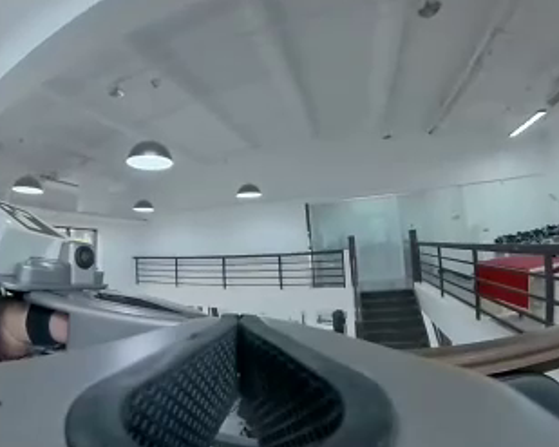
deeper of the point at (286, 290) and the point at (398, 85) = The point at (286, 290).
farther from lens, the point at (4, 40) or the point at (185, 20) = The point at (185, 20).
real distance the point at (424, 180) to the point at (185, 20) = 5.71 m.
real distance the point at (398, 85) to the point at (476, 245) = 2.61 m.
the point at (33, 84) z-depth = 1.06 m.
